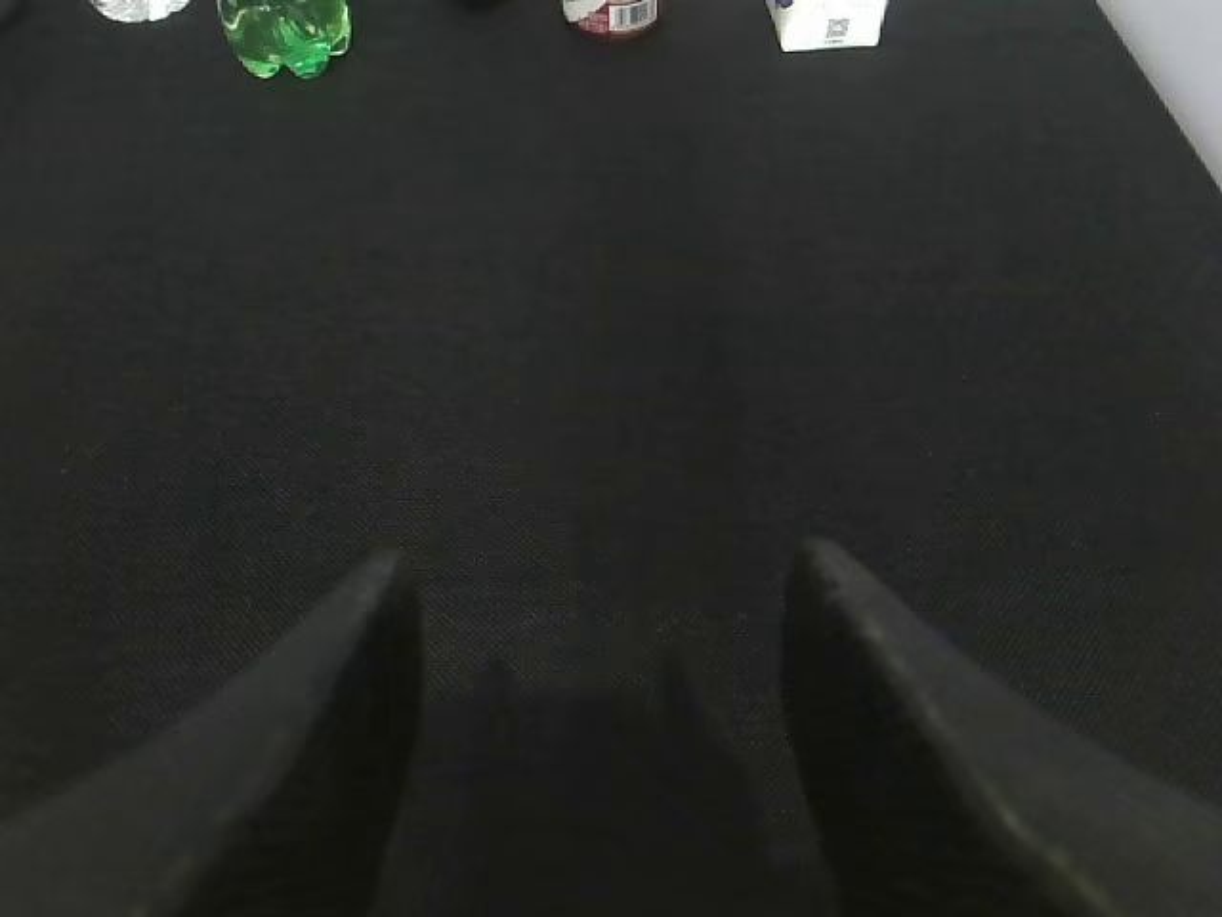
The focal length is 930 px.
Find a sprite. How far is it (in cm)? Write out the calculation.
Location: (285, 37)
Opposite edges: (228, 40), (352, 40)
Span in the image = 352 − 228 = 124 px
True span ≈ 5.4 cm
Distance = focal length × true span ÷ span in the image = 930 × 5.4 ÷ 124 = 40.5 cm
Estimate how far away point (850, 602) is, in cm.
10.1
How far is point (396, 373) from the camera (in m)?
0.330
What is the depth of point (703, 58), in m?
0.445
